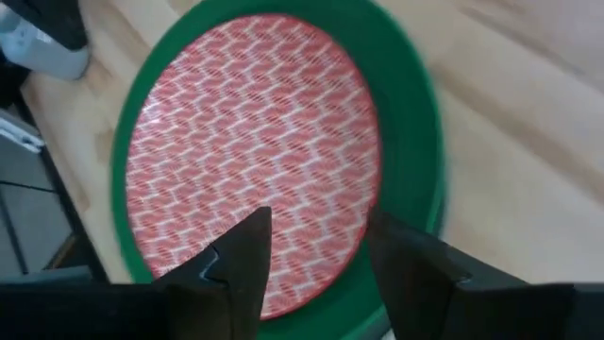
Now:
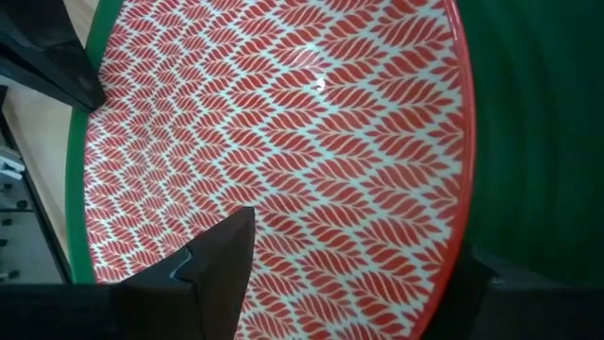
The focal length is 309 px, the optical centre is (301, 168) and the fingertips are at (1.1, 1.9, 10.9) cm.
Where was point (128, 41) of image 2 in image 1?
[178, 77]
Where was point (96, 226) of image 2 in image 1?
[135, 201]
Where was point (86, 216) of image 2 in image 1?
[127, 194]
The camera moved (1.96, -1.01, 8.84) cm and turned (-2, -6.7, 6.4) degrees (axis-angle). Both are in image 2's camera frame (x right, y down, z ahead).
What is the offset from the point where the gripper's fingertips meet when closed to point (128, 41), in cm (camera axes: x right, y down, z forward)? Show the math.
Same point in image 1: (178, 77)
Lens distortion: small
Without the rotation = (178, 77) rotated by (2, 6.7, -6.4) degrees = (208, 81)
Disparity in x = 208 − 128 = 80 px
Pixels from centre = 208 − 301 = -93 px
Depth = (focal length × move right − pixels from centre × move ahead) / disparity = (309 × 1.96 − (-93) × 8.84) / 80 = (605.64 − (-822.12)) / 80 = 1427.76 / 80 = 17.8 cm
Right of the camera ≈ -10.0 cm
Down from the camera ≈ -7.5 cm
Offset = (right, down, depth) − fingertips = (-10.0, -7.5, 17.8) − (1.1, 1.9, 10.9) = (-11.1, -9.4, 6.9) cm
If I closed now, would that point be between the fingertips? no
